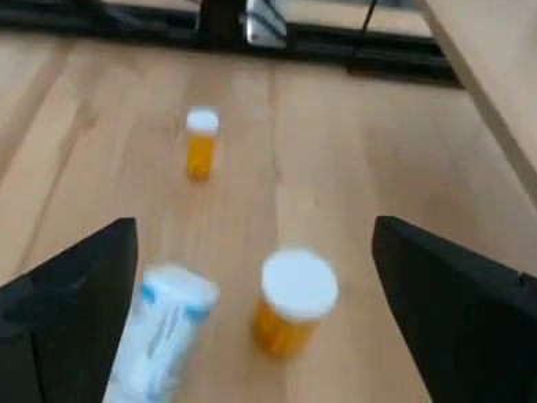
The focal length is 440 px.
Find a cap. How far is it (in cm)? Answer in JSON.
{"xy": [299, 284], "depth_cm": 25.6}
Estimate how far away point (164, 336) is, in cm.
22.0
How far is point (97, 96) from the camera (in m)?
0.47
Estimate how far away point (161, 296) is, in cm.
22.4
